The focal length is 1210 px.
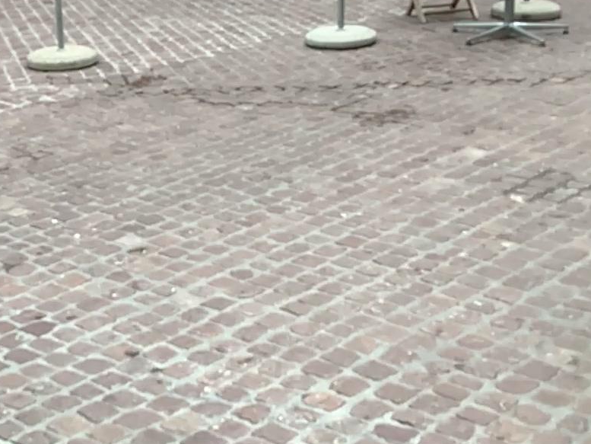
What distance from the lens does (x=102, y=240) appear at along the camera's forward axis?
446 centimetres

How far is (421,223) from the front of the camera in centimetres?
463

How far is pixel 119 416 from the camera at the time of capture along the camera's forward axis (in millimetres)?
3181

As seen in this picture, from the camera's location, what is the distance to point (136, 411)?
3210 millimetres

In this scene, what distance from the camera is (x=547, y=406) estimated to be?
3270 millimetres

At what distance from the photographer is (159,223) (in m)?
4.63
